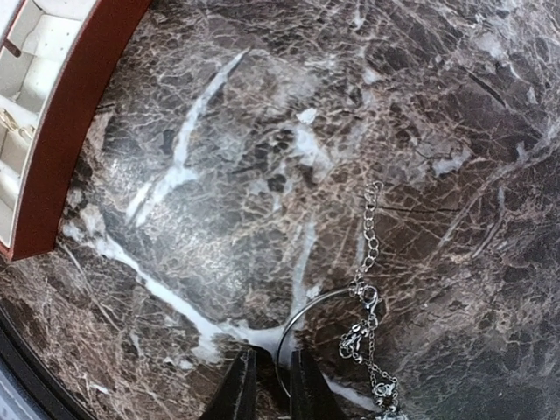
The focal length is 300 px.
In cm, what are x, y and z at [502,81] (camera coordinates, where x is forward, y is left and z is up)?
(7.8, -8.2, 4.6)

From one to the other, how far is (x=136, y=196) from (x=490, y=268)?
0.417 feet

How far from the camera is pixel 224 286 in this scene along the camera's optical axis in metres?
0.097

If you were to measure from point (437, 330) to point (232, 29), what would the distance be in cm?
12.6

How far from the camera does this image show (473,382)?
8.7cm

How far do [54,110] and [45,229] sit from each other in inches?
1.93

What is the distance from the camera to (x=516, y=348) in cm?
8.3

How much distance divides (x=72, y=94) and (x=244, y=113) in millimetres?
63

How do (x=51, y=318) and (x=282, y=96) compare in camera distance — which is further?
(x=51, y=318)

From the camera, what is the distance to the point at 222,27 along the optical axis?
0.090m

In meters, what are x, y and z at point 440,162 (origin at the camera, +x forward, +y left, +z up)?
(0.084, -0.053, 0.015)

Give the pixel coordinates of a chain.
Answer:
[371,241]

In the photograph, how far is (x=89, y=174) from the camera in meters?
0.101

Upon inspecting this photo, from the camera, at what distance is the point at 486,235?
8.3 cm

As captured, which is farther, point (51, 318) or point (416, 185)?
point (51, 318)

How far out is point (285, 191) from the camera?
3.60 inches

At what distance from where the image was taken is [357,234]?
0.089 m
